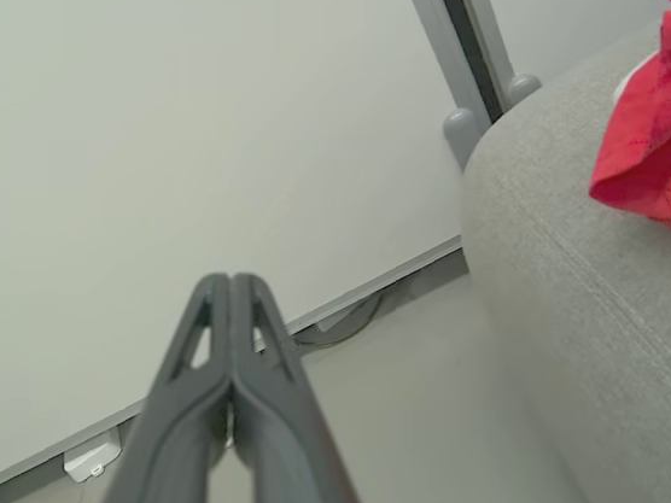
Kindly provide the distance between the surface at <226, 261> and the surface at <316, 212>. Give it in cm.
=> 13.4 cm.
Depth reading at the surface at <322, 290> (cm)?
=> 82.7 cm.
Straight-line distance, the surface at <661, 103> to the surface at <502, 75> (cm)?
=> 52.3 cm.
For this image, is the surface at <589, 75> less than 70 cm away from the camera? (Y/N)
=> Y.
Which of these is closer to the viewer: the surface at <502, 75> or the surface at <560, 255>?
=> The surface at <560, 255>.
From where this photo was taken, how far away is the surface at <226, 261> (cm)?
=> 77.1 cm.
How far is the surface at <316, 212> from me, looking through this camera (cm)?
=> 77.0 cm.
Is the surface at <661, 103> less than 10 cm from the camera? (Y/N)
=> N.
